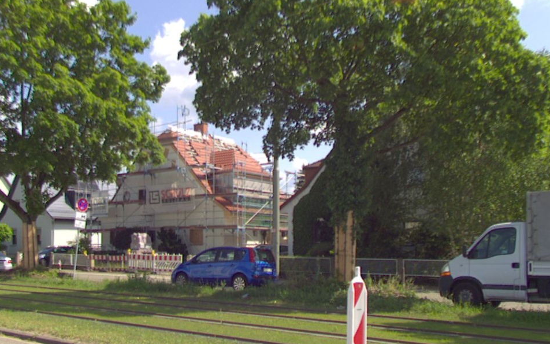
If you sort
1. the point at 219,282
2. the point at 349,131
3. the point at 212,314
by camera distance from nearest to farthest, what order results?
the point at 212,314
the point at 349,131
the point at 219,282

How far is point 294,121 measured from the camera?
73.2 ft

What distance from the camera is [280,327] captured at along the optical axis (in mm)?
10813

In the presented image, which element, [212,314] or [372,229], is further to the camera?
[372,229]

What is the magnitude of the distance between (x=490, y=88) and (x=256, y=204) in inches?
944

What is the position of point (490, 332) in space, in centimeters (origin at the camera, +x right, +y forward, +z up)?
(380, 1053, -278)

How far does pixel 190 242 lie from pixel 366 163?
23.6 metres

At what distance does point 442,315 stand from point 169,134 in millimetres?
31597

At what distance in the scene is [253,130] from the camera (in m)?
19.7

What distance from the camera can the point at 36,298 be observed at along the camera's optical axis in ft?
53.7

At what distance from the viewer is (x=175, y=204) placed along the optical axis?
3818 centimetres

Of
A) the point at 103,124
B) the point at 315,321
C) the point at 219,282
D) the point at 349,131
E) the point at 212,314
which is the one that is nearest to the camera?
the point at 315,321

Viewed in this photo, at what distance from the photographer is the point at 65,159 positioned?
2886cm

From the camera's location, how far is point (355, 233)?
16722 millimetres

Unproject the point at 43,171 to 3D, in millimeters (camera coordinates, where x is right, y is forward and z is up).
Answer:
(-11267, 27104, 69)

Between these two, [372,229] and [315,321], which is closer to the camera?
[315,321]

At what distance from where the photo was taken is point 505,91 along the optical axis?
14.5 meters

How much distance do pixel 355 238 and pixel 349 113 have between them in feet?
11.3

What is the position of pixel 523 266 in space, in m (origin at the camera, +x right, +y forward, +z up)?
(5.72, 13.96, -2.17)

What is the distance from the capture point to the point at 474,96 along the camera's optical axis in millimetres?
14788

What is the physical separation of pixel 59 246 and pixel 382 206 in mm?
33544

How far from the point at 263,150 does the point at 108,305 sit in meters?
7.51
